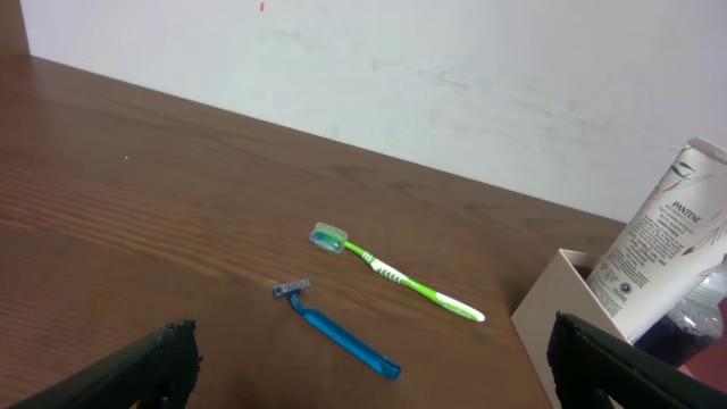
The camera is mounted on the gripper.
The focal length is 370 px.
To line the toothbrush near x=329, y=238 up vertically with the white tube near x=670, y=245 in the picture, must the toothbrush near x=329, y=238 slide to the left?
no
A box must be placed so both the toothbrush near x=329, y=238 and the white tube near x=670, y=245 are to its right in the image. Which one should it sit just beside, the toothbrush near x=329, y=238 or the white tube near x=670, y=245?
the toothbrush
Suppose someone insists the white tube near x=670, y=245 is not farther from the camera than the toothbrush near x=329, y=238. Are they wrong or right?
right
